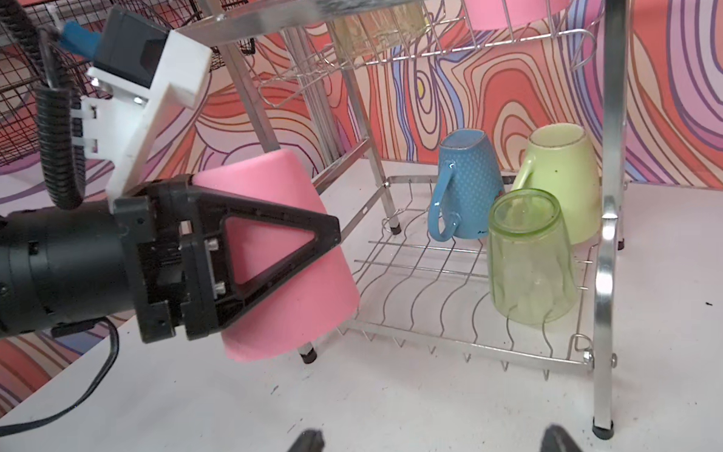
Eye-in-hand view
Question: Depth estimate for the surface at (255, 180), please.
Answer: approx. 23.2 cm

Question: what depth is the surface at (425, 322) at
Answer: approx. 46.5 cm

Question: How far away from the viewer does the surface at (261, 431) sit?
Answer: approx. 43.0 cm

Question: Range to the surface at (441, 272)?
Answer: approx. 52.3 cm

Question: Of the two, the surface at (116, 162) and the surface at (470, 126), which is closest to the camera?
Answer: the surface at (116, 162)

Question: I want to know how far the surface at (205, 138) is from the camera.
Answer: approx. 78.6 cm

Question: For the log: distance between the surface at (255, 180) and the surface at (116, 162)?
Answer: approx. 6.3 cm

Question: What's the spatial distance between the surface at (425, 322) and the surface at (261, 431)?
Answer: approx. 19.5 cm

